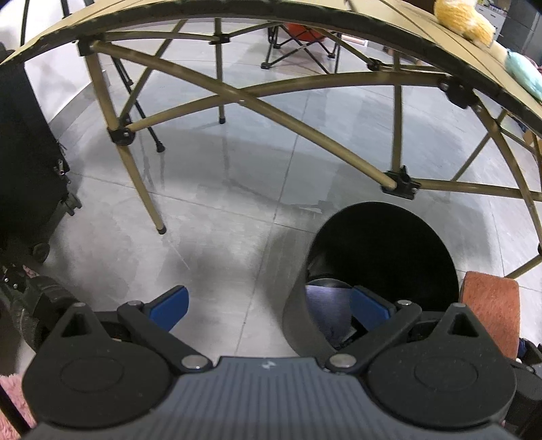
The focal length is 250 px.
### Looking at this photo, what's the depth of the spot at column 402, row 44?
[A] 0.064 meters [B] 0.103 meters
B

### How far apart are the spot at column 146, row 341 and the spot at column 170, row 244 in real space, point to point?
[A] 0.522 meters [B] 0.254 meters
A

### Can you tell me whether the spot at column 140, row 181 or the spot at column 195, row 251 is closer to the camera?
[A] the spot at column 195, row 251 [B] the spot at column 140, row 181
B

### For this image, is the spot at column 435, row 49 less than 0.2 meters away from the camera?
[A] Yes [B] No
A

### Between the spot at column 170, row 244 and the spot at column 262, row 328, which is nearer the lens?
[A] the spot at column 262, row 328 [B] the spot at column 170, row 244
A

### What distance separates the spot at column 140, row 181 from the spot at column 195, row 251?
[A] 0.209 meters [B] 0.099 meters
A

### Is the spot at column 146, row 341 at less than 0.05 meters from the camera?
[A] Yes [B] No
B

